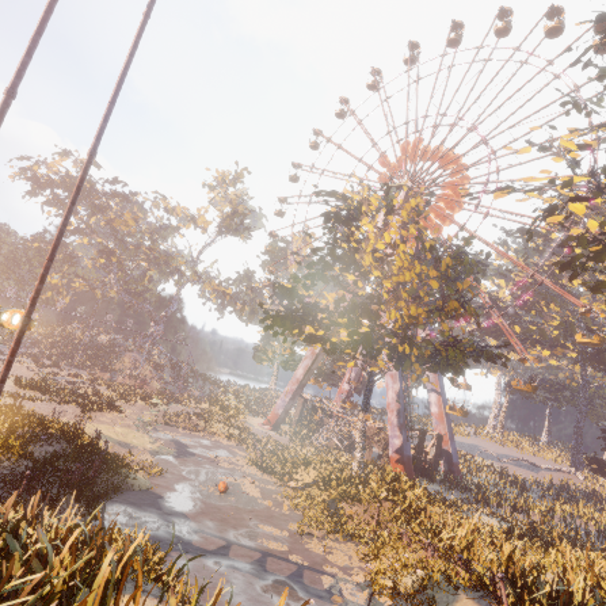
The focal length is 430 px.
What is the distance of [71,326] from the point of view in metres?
62.5

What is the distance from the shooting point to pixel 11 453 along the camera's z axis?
13.8m

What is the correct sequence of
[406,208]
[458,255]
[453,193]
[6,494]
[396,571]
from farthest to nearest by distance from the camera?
[453,193] > [406,208] > [458,255] > [396,571] > [6,494]

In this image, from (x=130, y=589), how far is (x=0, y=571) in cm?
214

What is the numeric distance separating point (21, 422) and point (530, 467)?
195 ft

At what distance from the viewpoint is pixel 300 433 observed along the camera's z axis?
41613 mm

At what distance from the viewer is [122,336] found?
60.1 m

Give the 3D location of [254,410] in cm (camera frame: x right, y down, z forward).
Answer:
(-598, 1251, 5225)

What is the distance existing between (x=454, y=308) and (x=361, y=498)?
11426mm

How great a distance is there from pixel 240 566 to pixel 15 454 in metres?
7.73

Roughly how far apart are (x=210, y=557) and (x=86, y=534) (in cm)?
692

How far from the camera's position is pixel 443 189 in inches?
1701

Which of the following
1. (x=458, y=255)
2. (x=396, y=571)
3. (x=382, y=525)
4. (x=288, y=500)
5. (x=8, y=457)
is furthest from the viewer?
(x=458, y=255)

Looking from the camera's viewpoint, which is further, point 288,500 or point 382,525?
point 288,500

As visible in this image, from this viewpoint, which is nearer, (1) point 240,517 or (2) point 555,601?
(2) point 555,601

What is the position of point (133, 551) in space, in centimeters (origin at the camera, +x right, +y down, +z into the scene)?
(-286, 411, 741)

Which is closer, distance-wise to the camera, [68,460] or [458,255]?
[68,460]

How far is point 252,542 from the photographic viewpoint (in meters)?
15.9

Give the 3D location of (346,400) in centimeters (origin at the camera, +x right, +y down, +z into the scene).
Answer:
(421, 971, 4523)

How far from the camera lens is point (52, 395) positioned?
29304mm

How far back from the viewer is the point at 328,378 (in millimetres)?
70317

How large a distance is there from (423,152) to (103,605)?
154ft

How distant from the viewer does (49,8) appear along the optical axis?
7.86 meters
